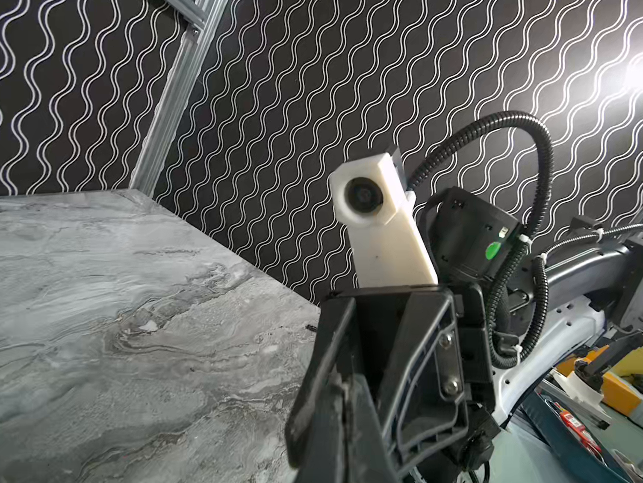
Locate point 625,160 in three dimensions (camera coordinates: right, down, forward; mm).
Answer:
(604, -148, 503)

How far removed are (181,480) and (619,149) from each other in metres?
0.839

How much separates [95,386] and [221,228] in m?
0.465

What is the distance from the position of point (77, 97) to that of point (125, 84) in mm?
92

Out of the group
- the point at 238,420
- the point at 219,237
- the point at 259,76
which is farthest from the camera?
the point at 219,237

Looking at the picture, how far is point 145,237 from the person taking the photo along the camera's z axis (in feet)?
1.908

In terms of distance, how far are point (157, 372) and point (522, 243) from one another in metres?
0.414

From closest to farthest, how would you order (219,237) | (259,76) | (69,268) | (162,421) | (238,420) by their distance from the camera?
(162,421)
(238,420)
(69,268)
(259,76)
(219,237)

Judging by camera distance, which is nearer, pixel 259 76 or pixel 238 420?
pixel 238 420

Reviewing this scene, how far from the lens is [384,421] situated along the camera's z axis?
0.325 feet

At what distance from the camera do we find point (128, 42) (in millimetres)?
560

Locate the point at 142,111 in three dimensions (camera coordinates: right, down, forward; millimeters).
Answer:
(-390, -270, 665)

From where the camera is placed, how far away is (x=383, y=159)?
0.464 feet

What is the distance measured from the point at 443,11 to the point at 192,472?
76.7 centimetres

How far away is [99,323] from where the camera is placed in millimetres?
392

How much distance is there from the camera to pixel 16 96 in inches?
18.45

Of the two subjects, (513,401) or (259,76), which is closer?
(513,401)

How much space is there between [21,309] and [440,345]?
451 millimetres

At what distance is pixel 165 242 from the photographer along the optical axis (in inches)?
23.64

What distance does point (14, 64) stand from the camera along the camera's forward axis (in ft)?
1.464

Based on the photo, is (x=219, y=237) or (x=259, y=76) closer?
(x=259, y=76)

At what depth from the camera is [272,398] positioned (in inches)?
16.58

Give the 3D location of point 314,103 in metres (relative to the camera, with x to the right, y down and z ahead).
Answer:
(-0.012, -0.289, 0.635)
